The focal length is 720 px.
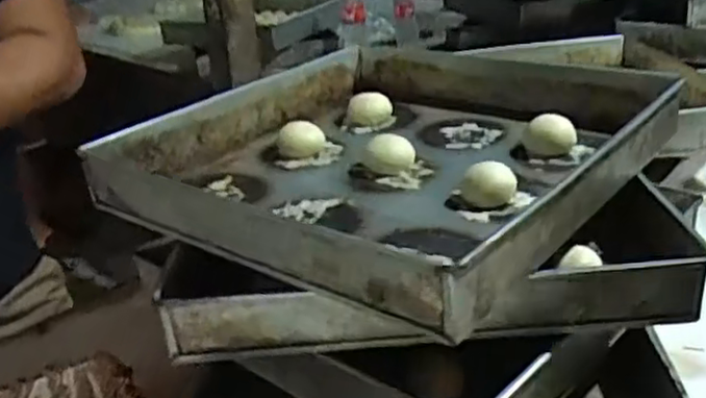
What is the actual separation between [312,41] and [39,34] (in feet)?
4.790

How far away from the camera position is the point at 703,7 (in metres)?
1.353

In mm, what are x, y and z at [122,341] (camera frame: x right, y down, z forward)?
(-296, 182, 919)

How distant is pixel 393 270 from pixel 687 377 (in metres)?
0.423

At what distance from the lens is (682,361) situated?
28.32 inches

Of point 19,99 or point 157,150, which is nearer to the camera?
point 157,150

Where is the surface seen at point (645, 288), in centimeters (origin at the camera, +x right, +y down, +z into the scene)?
(20.8, 6.3, 51.1)

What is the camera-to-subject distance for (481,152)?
2.372 feet

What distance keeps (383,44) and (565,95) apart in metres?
1.629

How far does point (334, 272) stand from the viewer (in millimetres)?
468

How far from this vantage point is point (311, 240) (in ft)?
1.530

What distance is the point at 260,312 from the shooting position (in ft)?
1.698

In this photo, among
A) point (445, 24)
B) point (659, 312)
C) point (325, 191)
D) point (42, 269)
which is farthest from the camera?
point (445, 24)

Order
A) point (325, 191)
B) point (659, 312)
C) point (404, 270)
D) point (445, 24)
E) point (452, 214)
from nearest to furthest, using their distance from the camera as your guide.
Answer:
point (404, 270) < point (659, 312) < point (452, 214) < point (325, 191) < point (445, 24)

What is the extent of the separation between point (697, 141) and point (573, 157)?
0.426m

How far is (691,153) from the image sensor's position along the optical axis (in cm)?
101.9

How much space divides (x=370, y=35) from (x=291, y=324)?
6.157ft

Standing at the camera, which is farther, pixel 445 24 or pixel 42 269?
pixel 445 24

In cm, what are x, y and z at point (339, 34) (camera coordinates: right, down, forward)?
(-4.2, -53.4, 233.1)

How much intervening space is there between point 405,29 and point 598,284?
1.876 metres

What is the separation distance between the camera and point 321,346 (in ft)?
1.738

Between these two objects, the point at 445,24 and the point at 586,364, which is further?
the point at 445,24

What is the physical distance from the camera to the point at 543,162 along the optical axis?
68.0 centimetres
